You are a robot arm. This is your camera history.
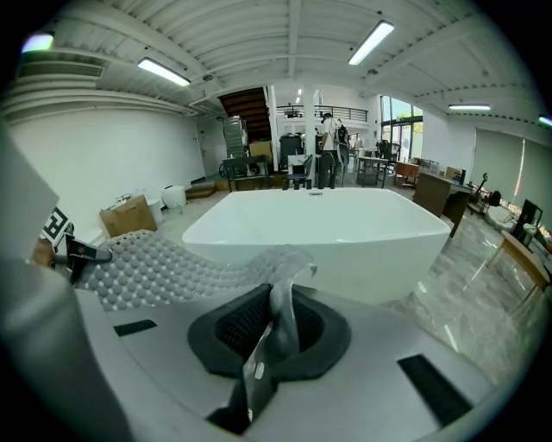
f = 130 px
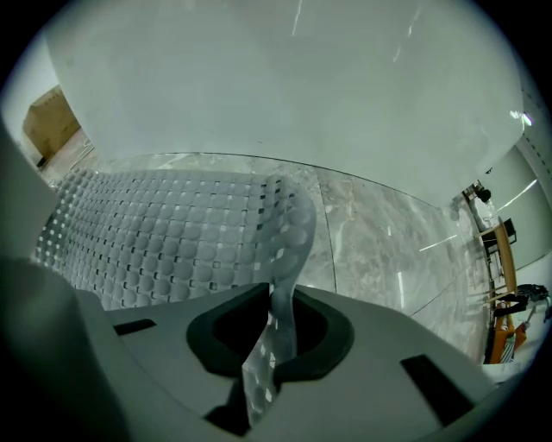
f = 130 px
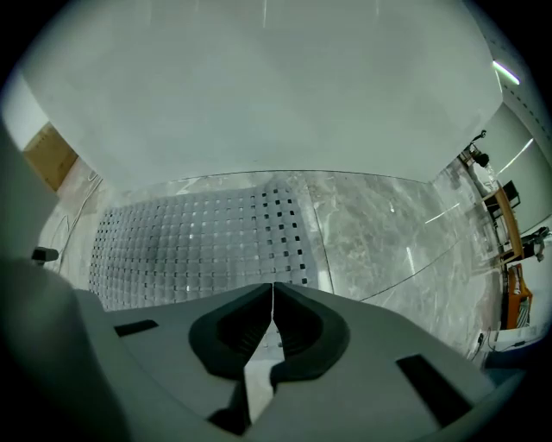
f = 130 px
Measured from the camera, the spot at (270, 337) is 0.18 metres away.
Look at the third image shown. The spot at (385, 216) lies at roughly 0.31 metres from the camera.
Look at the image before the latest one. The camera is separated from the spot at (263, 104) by 0.18 metres.
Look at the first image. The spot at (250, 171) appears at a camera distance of 3.13 metres.
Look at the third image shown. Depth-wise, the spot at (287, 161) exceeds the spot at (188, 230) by 0.06 metres.
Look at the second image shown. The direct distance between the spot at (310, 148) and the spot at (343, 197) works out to 0.12 metres.
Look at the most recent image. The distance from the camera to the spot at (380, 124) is 0.23 metres.
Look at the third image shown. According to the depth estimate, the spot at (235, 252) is 0.24 metres from the camera.
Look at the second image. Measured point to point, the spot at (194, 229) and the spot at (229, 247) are 0.06 metres apart.
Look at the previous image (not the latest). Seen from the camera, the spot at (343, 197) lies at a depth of 0.25 metres.
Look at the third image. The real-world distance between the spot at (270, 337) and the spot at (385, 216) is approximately 0.41 metres.
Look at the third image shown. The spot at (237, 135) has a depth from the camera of 0.25 metres.
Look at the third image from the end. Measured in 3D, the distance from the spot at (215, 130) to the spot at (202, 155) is 1.27 metres.
